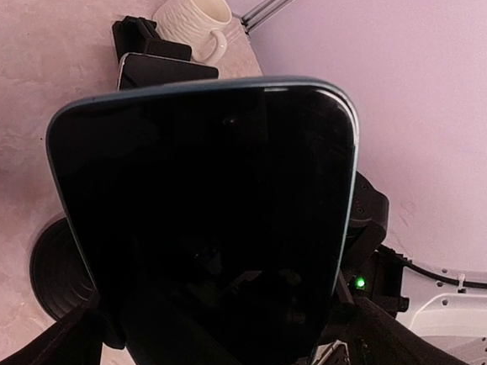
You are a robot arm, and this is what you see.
**If I tell someone to run a cable straight from the camera to one object, which needs more cable, the white mug or the phone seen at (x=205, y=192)?**
The white mug

**If the true camera distance of the phone were mistakenly recorded as the distance of the white mug, would the recorded value for the white mug be too low or too high?**
Too low

